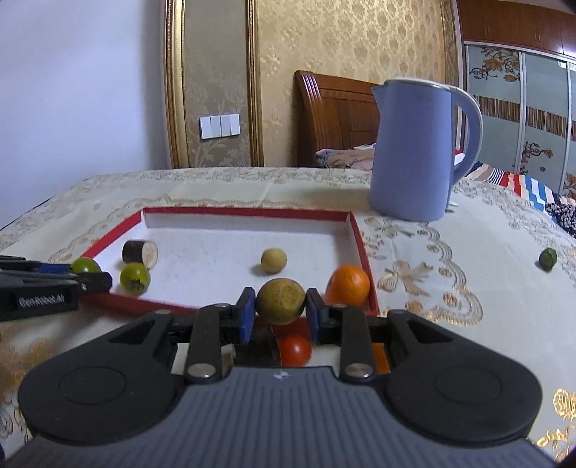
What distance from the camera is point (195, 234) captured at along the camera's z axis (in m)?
0.37

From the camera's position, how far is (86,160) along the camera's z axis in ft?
2.74

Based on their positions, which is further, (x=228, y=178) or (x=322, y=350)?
(x=228, y=178)

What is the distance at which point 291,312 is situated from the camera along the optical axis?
0.437 feet

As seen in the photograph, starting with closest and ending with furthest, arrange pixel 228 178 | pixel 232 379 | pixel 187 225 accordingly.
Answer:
pixel 232 379, pixel 187 225, pixel 228 178

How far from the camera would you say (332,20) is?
1187mm

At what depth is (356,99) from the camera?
137.6 centimetres

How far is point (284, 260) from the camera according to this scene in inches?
11.26

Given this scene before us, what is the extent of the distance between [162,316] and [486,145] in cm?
384.9

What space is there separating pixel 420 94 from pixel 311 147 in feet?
3.10

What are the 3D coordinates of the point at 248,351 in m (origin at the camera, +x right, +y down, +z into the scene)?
(-0.021, 0.083, 0.167)

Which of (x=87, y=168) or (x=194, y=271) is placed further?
(x=87, y=168)

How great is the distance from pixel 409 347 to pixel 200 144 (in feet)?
3.59

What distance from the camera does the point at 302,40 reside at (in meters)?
1.15

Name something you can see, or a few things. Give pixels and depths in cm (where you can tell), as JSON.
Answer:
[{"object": "blue kettle", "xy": [414, 151], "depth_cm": 37.7}, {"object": "brownish-yellow round fruit", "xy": [281, 301], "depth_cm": 13.4}, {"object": "small tan fruit", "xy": [274, 260], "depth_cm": 28.2}, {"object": "orange", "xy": [347, 284], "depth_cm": 21.6}, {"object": "small dark green fruit", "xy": [548, 258]}, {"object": "red tomato", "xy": [295, 349], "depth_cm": 17.5}]

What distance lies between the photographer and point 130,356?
56 mm

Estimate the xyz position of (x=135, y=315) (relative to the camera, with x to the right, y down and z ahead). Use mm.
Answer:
(-139, 84, 222)

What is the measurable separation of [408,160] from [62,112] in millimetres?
1141
